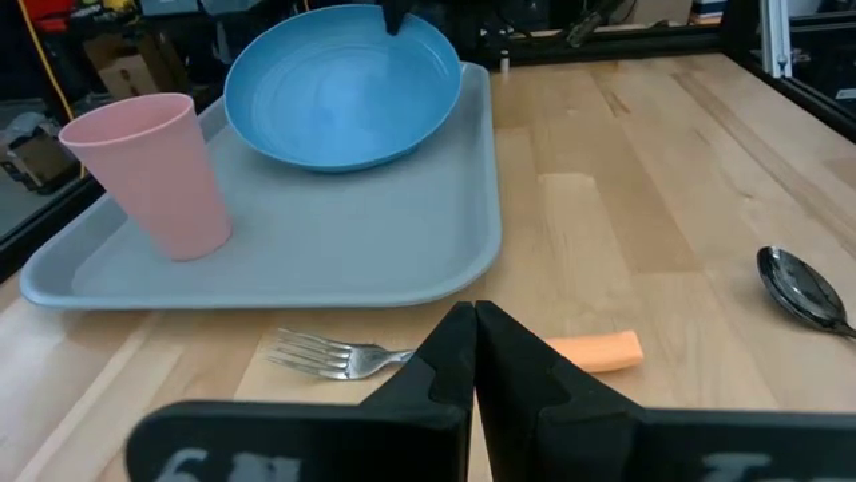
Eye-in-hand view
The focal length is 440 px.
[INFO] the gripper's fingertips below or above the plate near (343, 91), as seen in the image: Below.
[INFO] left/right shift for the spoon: Right 19.5 centimeters.
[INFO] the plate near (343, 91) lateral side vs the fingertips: Left.
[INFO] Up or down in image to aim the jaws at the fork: Down.
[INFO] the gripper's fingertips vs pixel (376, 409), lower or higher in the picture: Higher.
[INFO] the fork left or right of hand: Left.
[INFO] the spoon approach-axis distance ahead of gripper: 12.1 centimeters.
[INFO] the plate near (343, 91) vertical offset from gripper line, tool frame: Up 5.2 centimeters.
